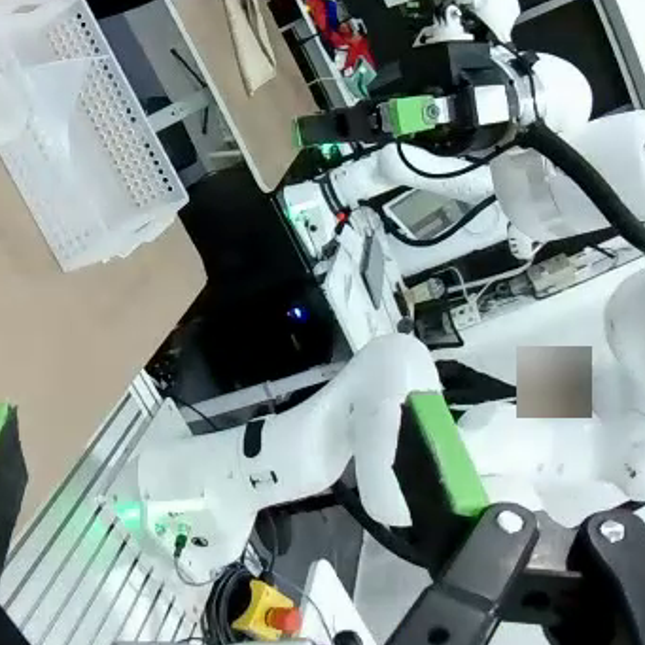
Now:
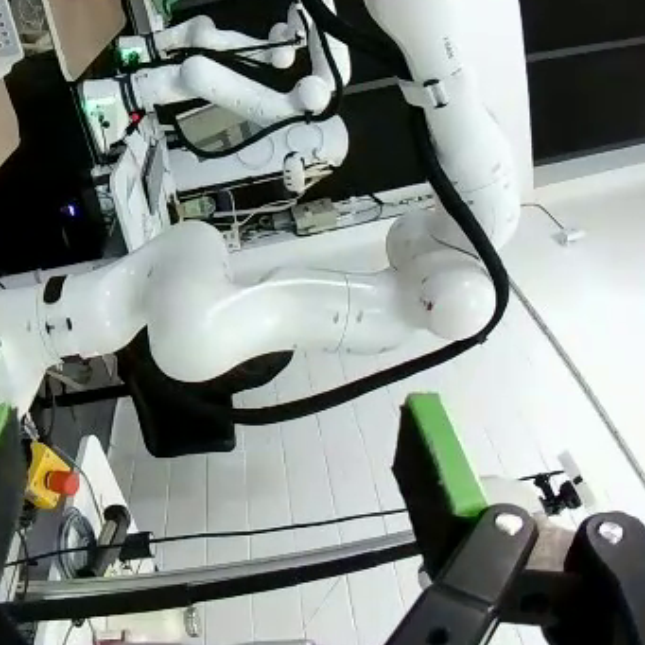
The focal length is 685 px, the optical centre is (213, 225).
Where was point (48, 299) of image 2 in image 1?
[248, 452]
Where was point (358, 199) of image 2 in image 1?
[591, 250]
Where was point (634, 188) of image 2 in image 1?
out of view
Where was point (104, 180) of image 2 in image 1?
[322, 284]
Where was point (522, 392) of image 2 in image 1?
out of view
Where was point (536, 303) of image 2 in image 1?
out of view
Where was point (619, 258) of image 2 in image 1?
out of view
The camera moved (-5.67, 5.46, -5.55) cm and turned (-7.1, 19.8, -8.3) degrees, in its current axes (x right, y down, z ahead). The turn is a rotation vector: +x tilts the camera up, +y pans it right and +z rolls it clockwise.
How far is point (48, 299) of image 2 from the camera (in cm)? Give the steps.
Same point in image 1: (248, 452)
Lens distortion: too large to triangulate
Estimated depth ≈ 84.4 cm
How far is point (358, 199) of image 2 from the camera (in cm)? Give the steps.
Same point in image 1: (591, 250)
Lens distortion: too large to triangulate
Estimated depth ≈ 510.4 cm
